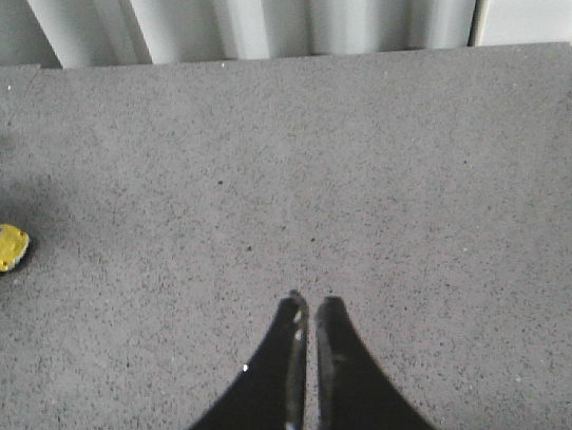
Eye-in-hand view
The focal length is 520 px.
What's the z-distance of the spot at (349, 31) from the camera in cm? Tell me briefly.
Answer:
Depth: 64.6 cm.
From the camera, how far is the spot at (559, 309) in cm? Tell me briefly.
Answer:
It's roughly 41.3 cm from the lens.
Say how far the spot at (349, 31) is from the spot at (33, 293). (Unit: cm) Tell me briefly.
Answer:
~46.1 cm
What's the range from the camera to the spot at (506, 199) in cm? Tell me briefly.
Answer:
It's roughly 48.3 cm from the lens.
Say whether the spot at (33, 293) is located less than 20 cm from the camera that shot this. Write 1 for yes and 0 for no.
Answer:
0
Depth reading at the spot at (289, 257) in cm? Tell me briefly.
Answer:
47.2 cm or so.
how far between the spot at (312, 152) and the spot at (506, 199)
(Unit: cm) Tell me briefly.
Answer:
roughly 19.8 cm
